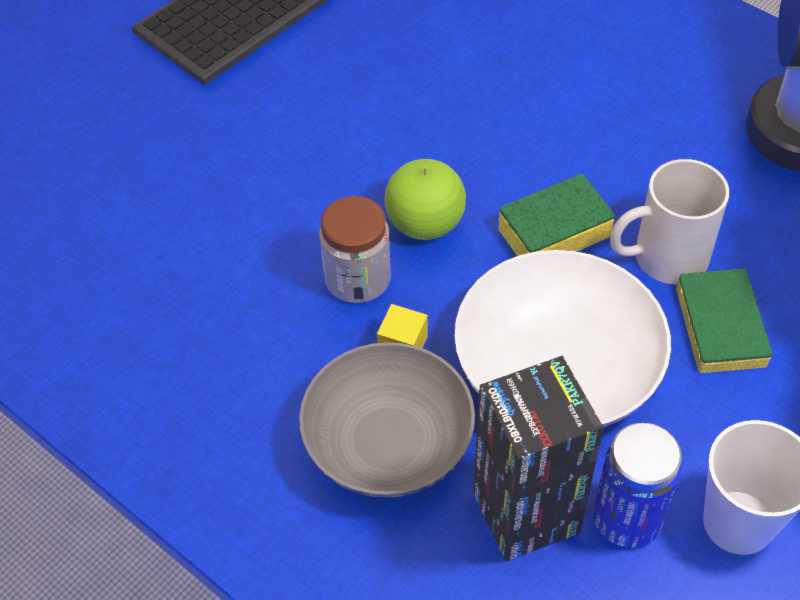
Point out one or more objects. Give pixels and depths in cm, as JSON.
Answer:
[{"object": "cube", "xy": [403, 327], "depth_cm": 117.9}, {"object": "bowl", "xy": [569, 323], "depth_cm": 121.7}]

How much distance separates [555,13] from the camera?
1485mm

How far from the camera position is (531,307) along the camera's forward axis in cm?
122.2

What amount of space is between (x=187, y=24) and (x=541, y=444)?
0.771 metres

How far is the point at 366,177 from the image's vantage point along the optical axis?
4.396 ft

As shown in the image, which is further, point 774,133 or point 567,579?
point 774,133

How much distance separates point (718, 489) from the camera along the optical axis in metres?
1.003

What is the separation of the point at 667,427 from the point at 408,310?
266mm

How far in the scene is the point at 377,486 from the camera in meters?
1.110

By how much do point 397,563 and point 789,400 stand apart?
401 millimetres

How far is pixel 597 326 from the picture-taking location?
1212mm

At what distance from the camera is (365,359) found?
1.164 m

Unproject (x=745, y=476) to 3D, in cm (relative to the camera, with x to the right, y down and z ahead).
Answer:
(30.3, 15.5, 109.0)

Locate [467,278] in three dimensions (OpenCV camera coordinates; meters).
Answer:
(0.068, -0.022, 1.258)

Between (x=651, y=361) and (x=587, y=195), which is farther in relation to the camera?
(x=587, y=195)

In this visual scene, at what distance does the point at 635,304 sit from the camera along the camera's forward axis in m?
1.194

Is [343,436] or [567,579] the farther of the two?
[343,436]

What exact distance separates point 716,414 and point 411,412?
0.933ft
